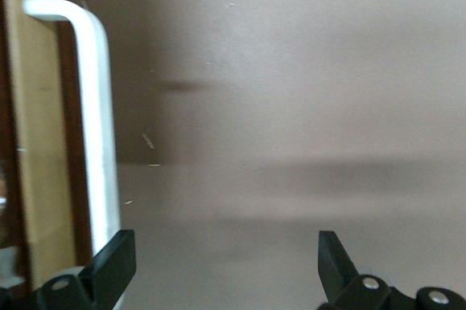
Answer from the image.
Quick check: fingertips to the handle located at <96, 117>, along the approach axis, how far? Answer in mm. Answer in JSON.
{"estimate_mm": 15}
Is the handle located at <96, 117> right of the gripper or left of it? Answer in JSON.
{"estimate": "left"}
